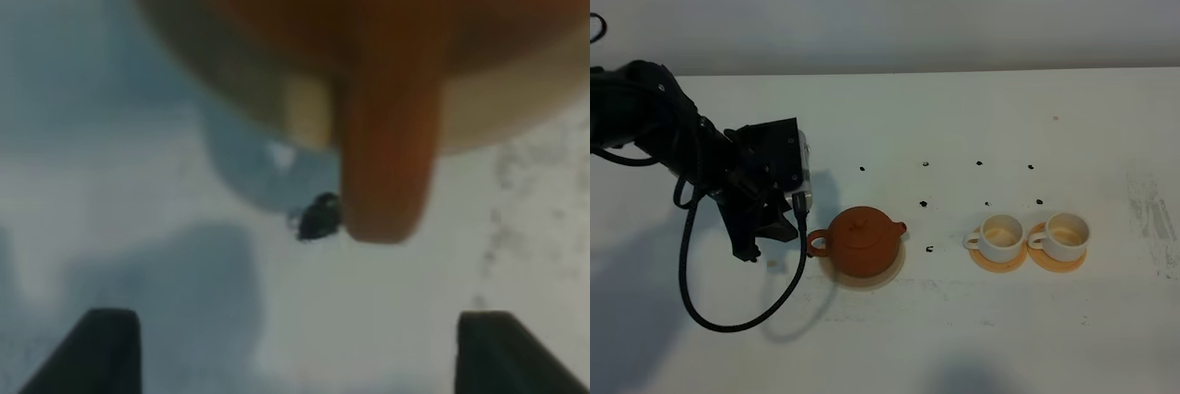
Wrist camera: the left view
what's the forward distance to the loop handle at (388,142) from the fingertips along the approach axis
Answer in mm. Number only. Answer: 30
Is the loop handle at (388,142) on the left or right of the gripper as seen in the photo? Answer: right
